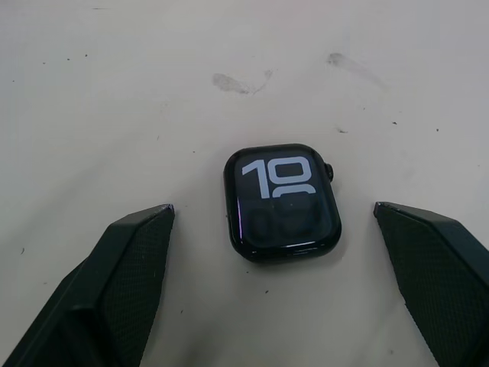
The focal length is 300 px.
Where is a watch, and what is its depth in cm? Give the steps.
Position in the image: (280, 204)
Opposite edges: (274, 145), (289, 258)
Size in the image = sqrt((289 - 274)**2 + (258 - 145)**2) = 114 px
True size ~ 3.7 cm
Distance from the camera = focal length * true size / size in the image = 300 * 3.7 / 114 = 9.7 cm
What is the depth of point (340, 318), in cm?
8.6
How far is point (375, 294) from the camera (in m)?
0.089
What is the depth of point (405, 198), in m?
0.104
